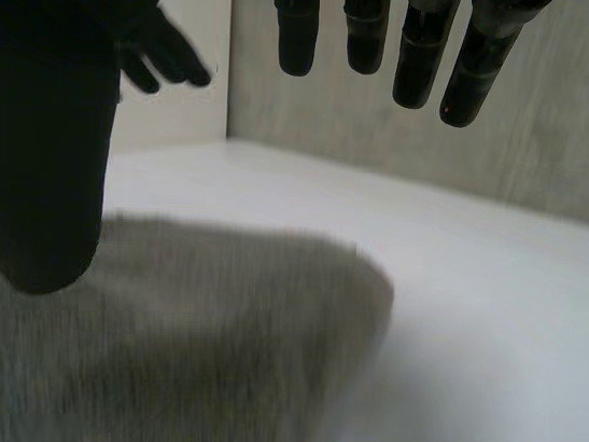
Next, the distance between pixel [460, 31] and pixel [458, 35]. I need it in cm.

Just about 0.5 cm.

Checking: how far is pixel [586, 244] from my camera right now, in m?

The depth is 0.512 m.

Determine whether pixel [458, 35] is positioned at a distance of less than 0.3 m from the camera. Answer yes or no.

no

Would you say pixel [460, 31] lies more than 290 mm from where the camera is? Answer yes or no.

yes

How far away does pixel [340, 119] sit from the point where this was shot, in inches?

I'd estimate 29.7 in.

